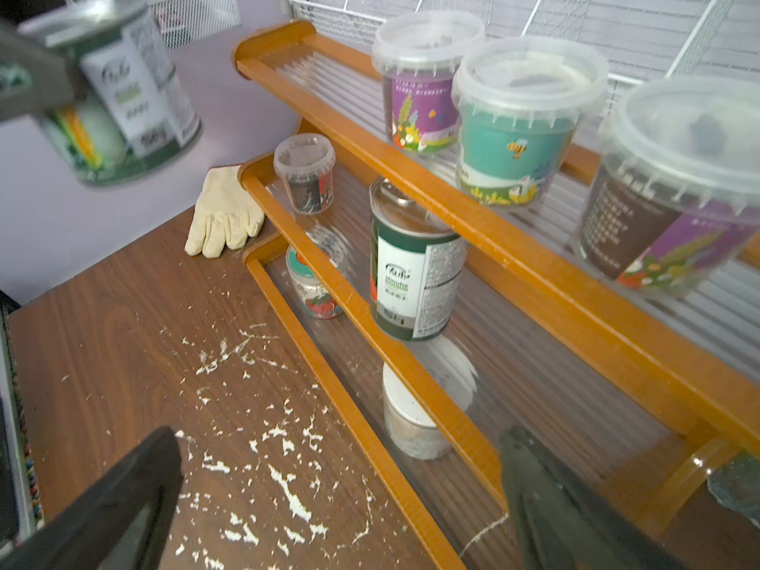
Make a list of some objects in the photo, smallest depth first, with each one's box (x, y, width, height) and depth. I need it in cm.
clear-lidded plastic tub: [453, 36, 155, 172]; 15.3 cm
clear-lidded plastic tub: [373, 11, 111, 145]; 19.4 cm
white lidded container: [383, 336, 94, 124]; 30.8 cm
small plastic jar: [273, 134, 62, 81]; 37.8 cm
small plastic jar: [286, 247, 57, 72]; 46.2 cm
white work glove: [185, 165, 79, 93]; 66.2 cm

